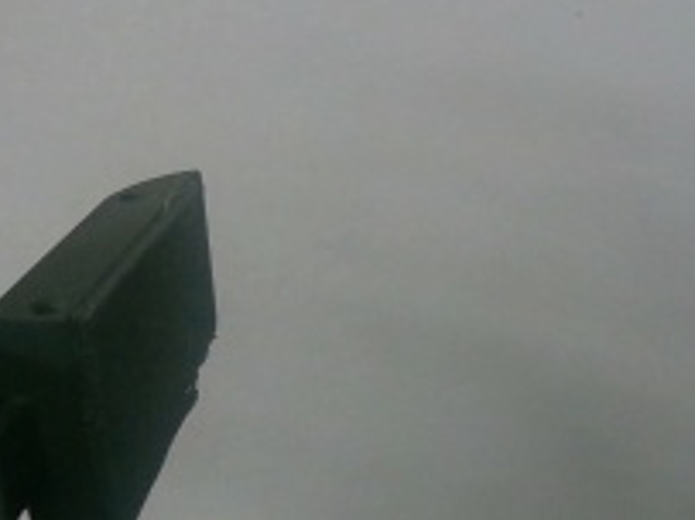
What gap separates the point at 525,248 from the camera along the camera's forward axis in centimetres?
15.3

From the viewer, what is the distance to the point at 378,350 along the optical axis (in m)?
0.15

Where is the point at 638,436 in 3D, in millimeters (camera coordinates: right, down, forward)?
(53, 32, 133)

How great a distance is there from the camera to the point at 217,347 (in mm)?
151

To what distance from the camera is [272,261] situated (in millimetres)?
158

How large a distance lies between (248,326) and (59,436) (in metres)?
0.08

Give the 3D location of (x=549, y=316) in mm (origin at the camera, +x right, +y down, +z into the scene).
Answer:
(40, 11, 145)

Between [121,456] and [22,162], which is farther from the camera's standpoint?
[22,162]

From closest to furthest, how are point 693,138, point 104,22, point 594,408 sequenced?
point 594,408, point 693,138, point 104,22

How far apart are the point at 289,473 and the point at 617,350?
0.07 meters

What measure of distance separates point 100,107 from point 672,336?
0.457 ft

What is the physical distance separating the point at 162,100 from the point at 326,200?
0.05m

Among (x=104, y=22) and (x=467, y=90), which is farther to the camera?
(x=104, y=22)

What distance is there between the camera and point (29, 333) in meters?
0.07

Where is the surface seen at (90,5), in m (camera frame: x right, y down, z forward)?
(-0.068, -0.068, 0.199)

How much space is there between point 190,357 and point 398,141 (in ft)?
0.29

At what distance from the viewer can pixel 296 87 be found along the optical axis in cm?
17.9

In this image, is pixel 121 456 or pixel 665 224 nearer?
pixel 121 456

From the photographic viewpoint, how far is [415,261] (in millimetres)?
154

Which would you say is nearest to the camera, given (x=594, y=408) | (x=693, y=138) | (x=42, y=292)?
(x=42, y=292)

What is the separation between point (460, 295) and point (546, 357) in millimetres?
21

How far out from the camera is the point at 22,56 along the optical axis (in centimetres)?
19.3

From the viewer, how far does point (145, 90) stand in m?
0.18
